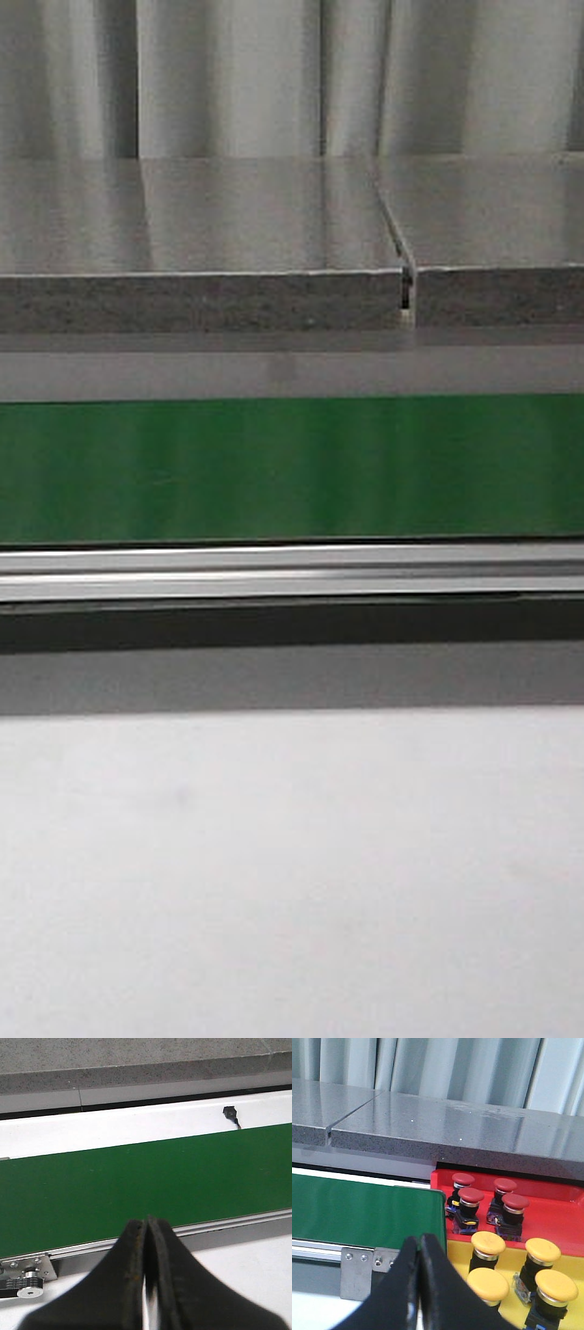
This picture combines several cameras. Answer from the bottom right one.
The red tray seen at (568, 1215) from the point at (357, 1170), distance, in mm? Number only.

430

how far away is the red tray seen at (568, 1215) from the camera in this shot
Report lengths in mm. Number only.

593

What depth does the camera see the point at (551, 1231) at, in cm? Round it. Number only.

53

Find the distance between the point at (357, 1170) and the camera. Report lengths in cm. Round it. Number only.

63

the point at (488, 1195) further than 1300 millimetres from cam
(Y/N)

N

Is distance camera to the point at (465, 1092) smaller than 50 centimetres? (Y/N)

N

